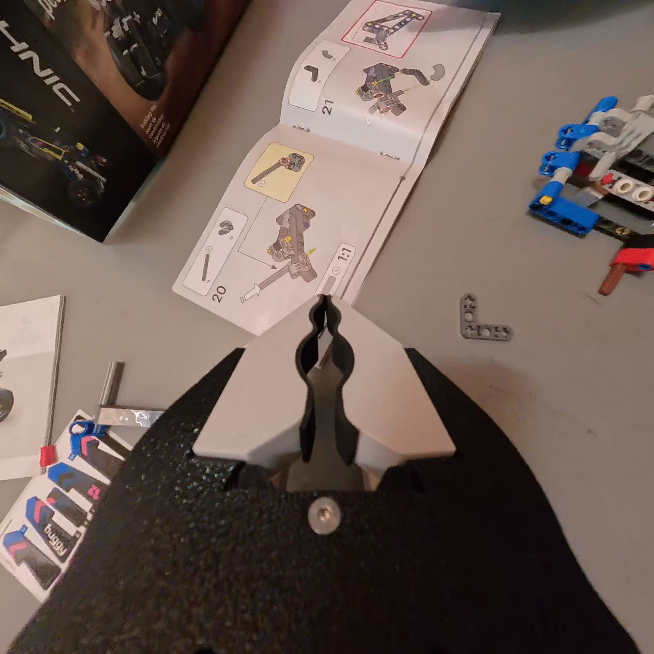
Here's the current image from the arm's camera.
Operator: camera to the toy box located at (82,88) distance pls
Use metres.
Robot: 0.139 metres or so.
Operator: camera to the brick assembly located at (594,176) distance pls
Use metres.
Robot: 0.120 metres or so.
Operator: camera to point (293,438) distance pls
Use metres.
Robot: 0.069 metres or so.
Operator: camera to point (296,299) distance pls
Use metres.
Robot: 0.153 metres or so.
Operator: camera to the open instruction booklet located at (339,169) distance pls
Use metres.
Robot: 0.166 metres or so.
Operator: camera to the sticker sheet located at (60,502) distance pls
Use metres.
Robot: 0.144 metres or so.
